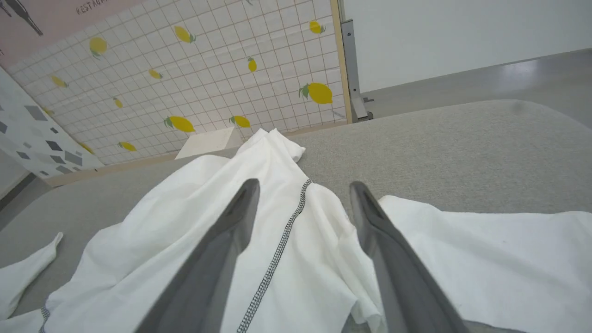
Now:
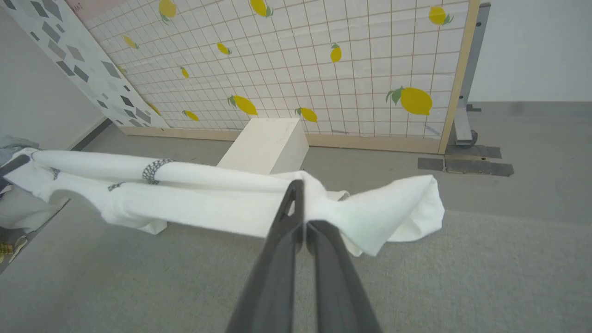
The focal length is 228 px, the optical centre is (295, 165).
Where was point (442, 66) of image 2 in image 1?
[329, 63]
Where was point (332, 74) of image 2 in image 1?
[253, 82]
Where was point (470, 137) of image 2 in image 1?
[366, 114]
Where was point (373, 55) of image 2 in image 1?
[280, 62]
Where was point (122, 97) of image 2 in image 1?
[48, 142]
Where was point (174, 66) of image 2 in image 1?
[106, 98]
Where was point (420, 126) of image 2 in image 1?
[329, 113]
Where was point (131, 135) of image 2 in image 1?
[58, 186]
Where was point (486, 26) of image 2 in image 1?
[354, 34]
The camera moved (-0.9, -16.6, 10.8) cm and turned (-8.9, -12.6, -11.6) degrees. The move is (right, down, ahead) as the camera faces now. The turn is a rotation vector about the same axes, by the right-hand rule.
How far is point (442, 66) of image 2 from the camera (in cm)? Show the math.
Same point in image 1: (329, 63)
Lens distortion: small
Corrected for the turn = (329, 63) rotated by (8.9, 12.6, 11.6) degrees = (416, 24)
Shift in y = 24 - 66 = -42 px
Pixels from centre = 24 - 165 = -141 px
Depth = (focal length * move down - pixels from centre * move ahead) / shift = (228 * (-16.6) - (-141) * 10.8) / (-42) = (-3784.8 - (-1522.8)) / (-42) = -2262 / (-42) = 53.9 cm
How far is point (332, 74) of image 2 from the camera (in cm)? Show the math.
Same point in image 1: (253, 82)
Lens distortion: small
Corrected for the turn = (253, 82) rotated by (8.9, 12.6, 11.6) degrees = (325, 38)
Shift in y = 38 - 74 = -36 px
Pixels from centre = 38 - 165 = -127 px
Depth = (focal length * move down - pixels from centre * move ahead) / shift = (228 * (-16.6) - (-127) * 10.8) / (-36) = (-3784.8 - (-1371.6)) / (-36) = -2413.2 / (-36) = 67.0 cm
